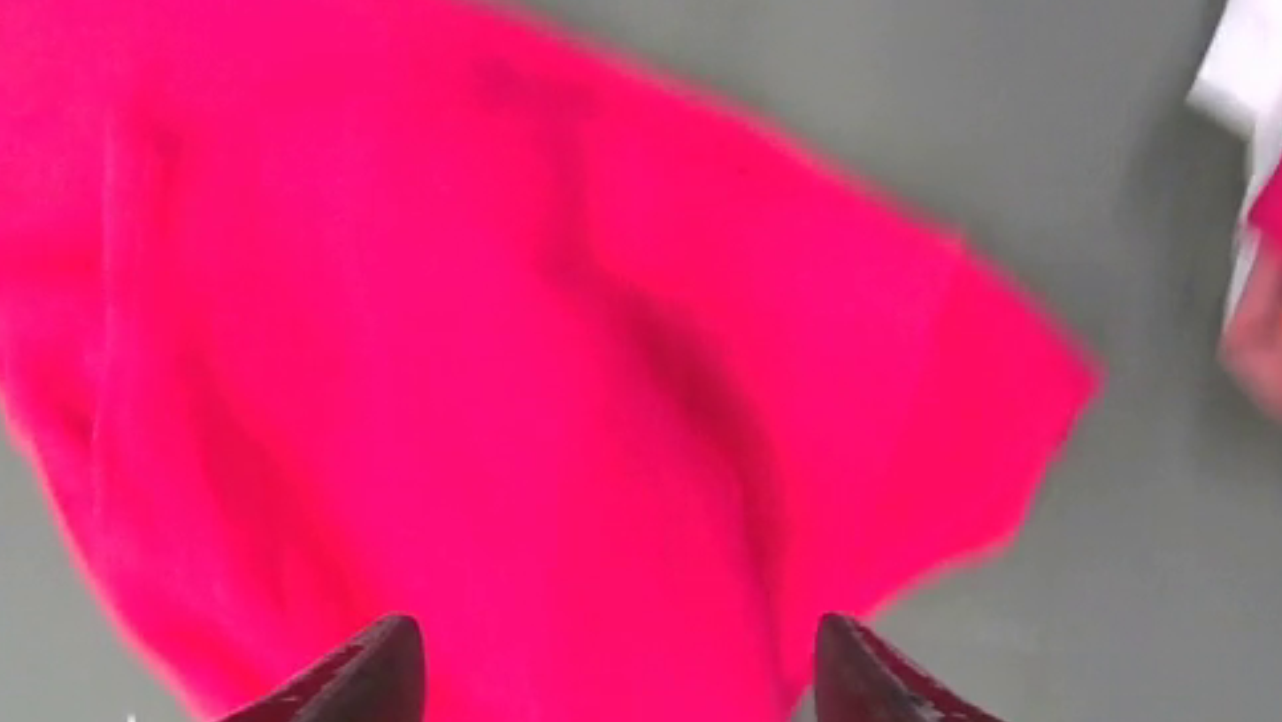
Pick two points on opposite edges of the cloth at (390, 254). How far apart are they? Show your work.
Real size ≈ 17.2 cm
Edge pixels: (183, 692), (506, 11)
Size in the image = √((506 - 183)² + (692 - 11)²) = 754 px
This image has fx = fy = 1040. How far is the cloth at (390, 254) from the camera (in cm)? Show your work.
Distance = focal length · real size / size in the image = 1040 · 17.2 / 754 = 23.7 cm
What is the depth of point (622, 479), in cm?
23.0
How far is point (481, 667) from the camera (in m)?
0.239
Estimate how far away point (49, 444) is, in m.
0.235
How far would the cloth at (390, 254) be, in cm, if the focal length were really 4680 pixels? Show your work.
Distance = focal length · real size / size in the image = 4680 · 17.2 / 754 = 106.8 cm
